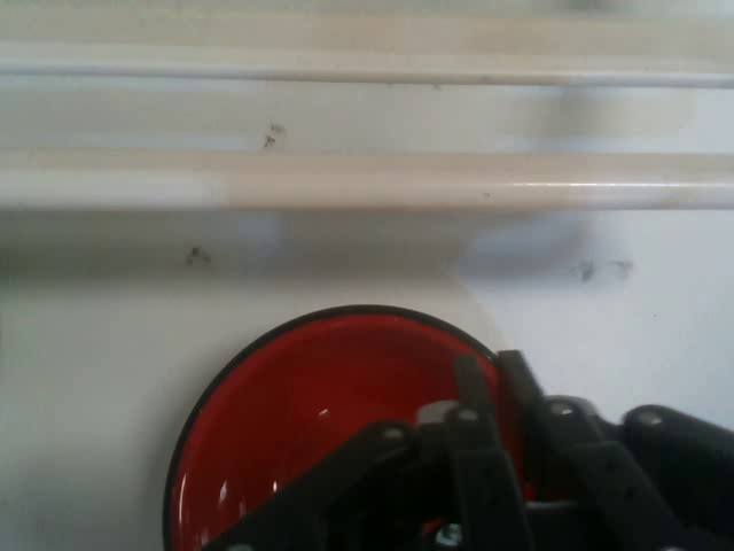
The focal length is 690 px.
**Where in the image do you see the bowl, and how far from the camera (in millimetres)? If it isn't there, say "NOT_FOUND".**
[320, 425], 316 mm

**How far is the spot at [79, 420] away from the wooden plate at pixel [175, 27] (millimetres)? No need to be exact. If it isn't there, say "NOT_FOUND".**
NOT_FOUND

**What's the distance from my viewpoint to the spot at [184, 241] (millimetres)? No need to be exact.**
around 344 mm

